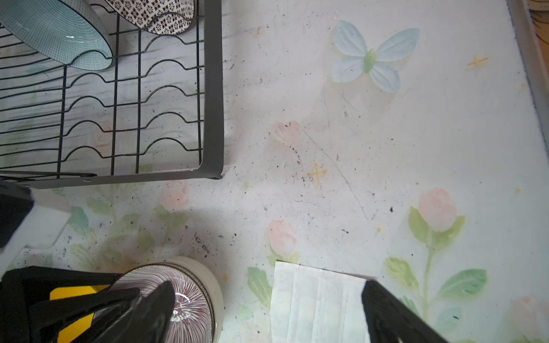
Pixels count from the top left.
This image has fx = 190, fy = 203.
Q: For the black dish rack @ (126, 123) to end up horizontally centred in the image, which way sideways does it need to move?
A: right
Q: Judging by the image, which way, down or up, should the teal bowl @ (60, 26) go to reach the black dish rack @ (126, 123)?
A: down
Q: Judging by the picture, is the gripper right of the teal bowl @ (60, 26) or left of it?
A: right
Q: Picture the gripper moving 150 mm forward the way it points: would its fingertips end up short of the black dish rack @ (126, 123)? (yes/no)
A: yes
